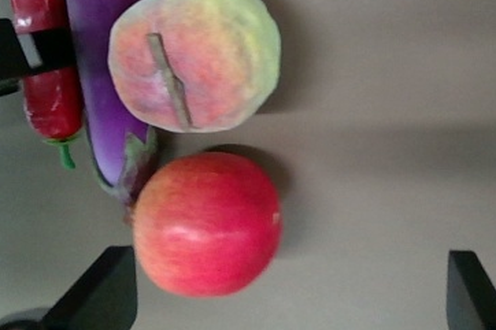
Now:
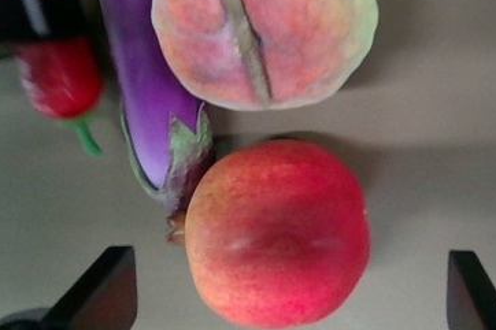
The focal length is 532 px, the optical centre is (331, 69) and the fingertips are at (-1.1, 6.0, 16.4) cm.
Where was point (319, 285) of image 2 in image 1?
[227, 265]
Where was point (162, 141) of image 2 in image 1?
[118, 149]
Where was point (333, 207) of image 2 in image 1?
[244, 208]
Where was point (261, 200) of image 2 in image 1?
[188, 198]
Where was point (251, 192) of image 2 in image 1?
[182, 191]
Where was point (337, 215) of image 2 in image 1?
[247, 214]
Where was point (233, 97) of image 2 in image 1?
[165, 123]
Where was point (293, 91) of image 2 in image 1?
[206, 121]
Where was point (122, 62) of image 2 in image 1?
[89, 90]
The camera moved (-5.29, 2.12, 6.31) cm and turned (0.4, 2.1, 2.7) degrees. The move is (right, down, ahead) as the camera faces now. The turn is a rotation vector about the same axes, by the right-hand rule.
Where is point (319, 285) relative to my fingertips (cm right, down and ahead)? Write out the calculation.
Match in image 1: (227, 265)
Lens distortion: small
Corrected for the turn = (227, 265) rotated by (-0.4, -2.1, -2.7) degrees = (216, 276)
Parallax in x = 216 - 319 = -103 px
Pixels from centre = 216 - 331 = -115 px
Depth = (focal length * move right - pixels from centre * move ahead) / parallax = (532 * (-5.29) - (-115) * 6.31) / (-103) = (-2814.28 - (-725.65)) / (-103) = -2088.63 / (-103) = 20.3 cm
Right of the camera = (x - centre x) * depth / focal length = (319 - 331) * 20.3 / 532 = -0.5 cm
Down from the camera = (y - centre y) * depth / focal length = (285 - 69) * 20.3 / 532 = 8.2 cm
From the fingertips = (right, down, depth) - fingertips = (-0.5, 8.2, 20.3) - (-1.1, 6.0, 16.4) = (0.6, 2.2, 3.9) cm
Is that point where the fingertips would close? no
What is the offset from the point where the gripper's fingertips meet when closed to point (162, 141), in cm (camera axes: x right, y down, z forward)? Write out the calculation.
Match in image 1: (118, 149)
Lens distortion: small
Corrected for the turn = (118, 149) rotated by (-0.4, -2.1, -2.7) degrees = (99, 165)
Parallax in x = 99 - 162 = -63 px
Pixels from centre = 99 - 331 = -232 px
Depth = (focal length * move right - pixels from centre * move ahead) / parallax = (532 * (-5.29) - (-232) * 6.31) / (-63) = (-2814.28 - (-1463.92)) / (-63) = -1350.36 / (-63) = 21.4 cm
Right of the camera = (x - centre x) * depth / focal length = (162 - 331) * 21.4 / 532 = -6.8 cm
Down from the camera = (y - centre y) * depth / focal length = (141 - 69) * 21.4 / 532 = 2.9 cm
From the fingertips = (right, down, depth) - fingertips = (-6.8, 2.9, 21.4) - (-1.1, 6.0, 16.4) = (-5.7, -3.1, 5.0) cm
Is that point where the fingertips would close? no
